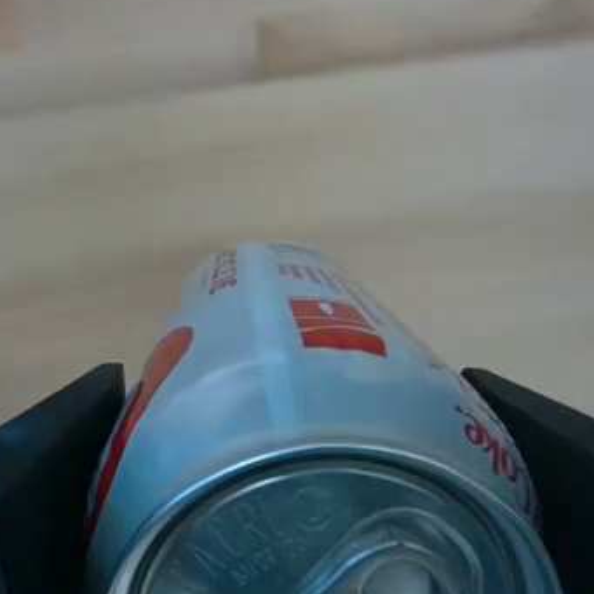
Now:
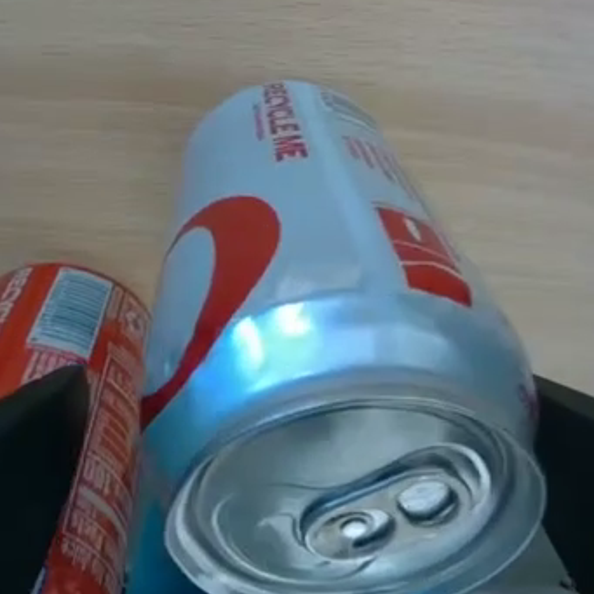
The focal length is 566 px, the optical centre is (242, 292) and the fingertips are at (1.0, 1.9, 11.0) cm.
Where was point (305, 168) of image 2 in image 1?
[231, 292]
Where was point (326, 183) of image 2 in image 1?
[245, 296]
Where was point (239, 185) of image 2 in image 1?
[182, 323]
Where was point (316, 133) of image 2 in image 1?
[250, 268]
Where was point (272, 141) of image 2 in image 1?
[210, 284]
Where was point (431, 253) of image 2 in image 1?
[341, 320]
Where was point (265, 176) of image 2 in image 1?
[199, 308]
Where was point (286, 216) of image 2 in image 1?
[200, 329]
